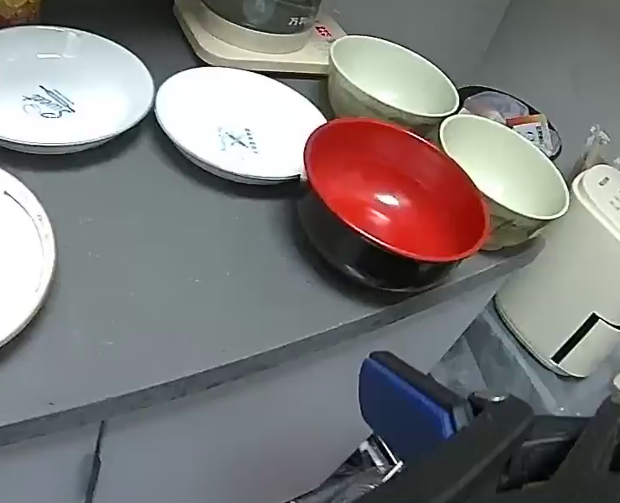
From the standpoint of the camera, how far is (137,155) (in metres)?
0.537

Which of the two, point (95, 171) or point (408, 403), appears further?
point (95, 171)

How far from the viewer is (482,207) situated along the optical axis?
1.688 feet

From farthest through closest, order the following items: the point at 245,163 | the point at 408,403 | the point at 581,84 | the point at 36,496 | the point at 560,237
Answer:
the point at 581,84 → the point at 560,237 → the point at 245,163 → the point at 36,496 → the point at 408,403

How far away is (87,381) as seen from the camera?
37.6 cm

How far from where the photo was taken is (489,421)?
0.096m

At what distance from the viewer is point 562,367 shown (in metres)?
0.870

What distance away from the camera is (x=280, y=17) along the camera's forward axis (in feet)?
2.143

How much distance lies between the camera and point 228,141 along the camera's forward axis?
581mm

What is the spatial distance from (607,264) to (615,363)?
22.4 centimetres

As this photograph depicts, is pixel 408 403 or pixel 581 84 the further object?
pixel 581 84

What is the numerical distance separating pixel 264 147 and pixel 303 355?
210 mm

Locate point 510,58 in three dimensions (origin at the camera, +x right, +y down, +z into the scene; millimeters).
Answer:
(442, -393, 1238)

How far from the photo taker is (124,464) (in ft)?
1.641

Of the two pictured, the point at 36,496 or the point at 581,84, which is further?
the point at 581,84

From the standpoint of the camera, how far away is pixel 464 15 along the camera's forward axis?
1.144m

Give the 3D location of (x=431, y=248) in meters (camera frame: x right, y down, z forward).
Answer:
(0.105, -0.001, 0.534)

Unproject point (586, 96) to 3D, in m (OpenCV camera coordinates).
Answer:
(0.558, -0.285, 1.121)

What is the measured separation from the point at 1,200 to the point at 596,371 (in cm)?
88.2

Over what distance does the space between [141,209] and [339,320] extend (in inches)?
7.19

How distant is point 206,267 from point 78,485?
226 mm

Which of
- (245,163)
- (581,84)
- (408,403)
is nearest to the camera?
(408,403)

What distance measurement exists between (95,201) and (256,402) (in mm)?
220
